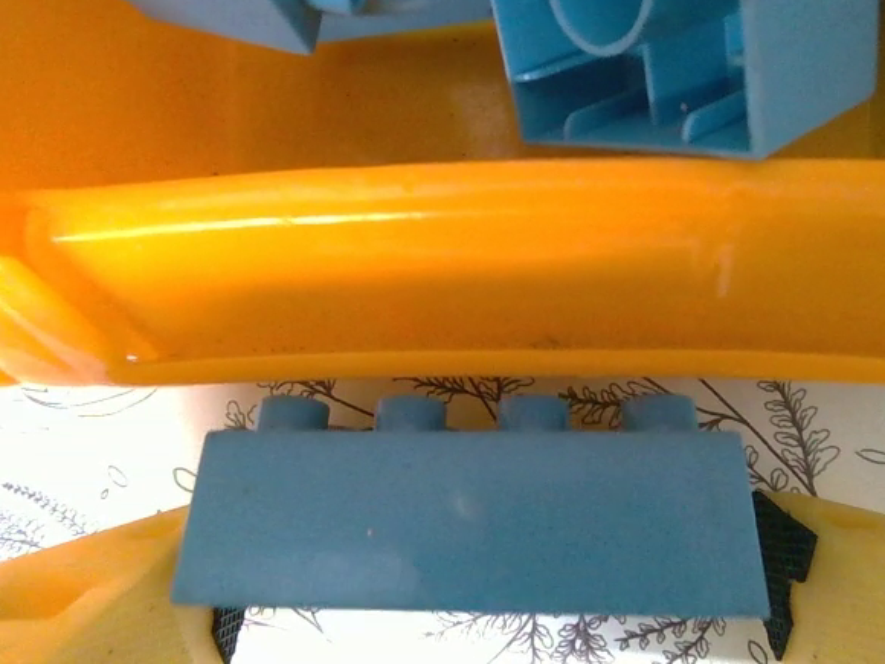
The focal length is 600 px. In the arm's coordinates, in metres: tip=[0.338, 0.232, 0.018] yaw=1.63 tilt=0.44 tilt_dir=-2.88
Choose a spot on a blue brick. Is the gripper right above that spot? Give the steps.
Blue brick: at (464, 519)
Going straight down, the gripper lands at: (498, 524)
Offset right in the picture ~ -0.001 m
Offset up in the picture ~ 0.010 m
Picture right, in the arm's axes = (cos(yaw), sin(yaw)) = (cos(1.63), sin(1.63)) = (-0.059, 0.998)
Picture up, in the arm's axes = (-sin(yaw), cos(yaw)) = (-0.998, -0.059)
Move = offset right * picture right + offset up * picture up = -0.001 * (-0.059, 0.998) + 0.010 * (-0.998, -0.059) = (-0.010, -0.002) m
Target = tip + move = (0.338, 0.232) + (-0.010, -0.002) = (0.328, 0.230) m
Length of the move = sqrt((-0.010)**2 + (-0.002)**2) = 0.010 m
Lined up (within 0.02 m)? 0.010 < 0.02, so yes
